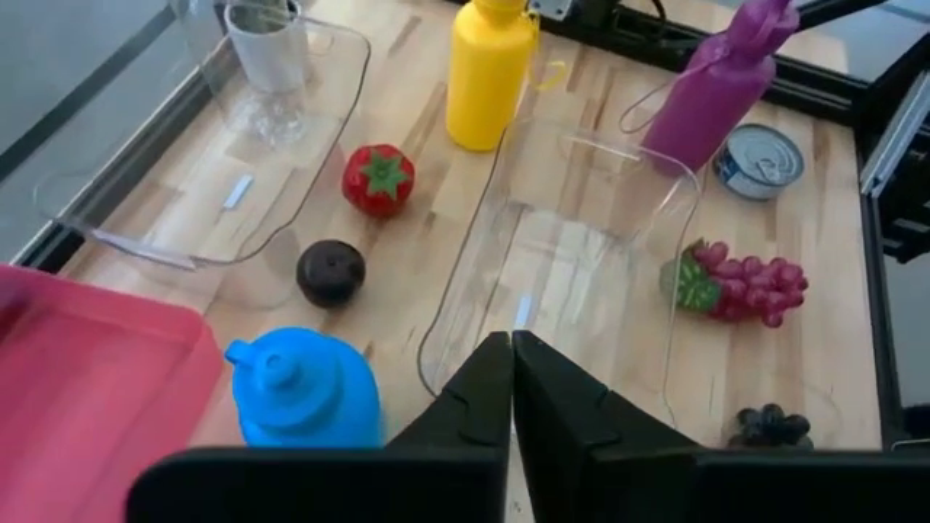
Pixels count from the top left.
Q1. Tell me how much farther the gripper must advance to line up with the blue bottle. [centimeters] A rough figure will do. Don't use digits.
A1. Eight centimetres.

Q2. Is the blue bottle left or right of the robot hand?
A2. Left.

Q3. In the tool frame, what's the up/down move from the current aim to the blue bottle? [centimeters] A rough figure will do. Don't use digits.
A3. Down six centimetres.

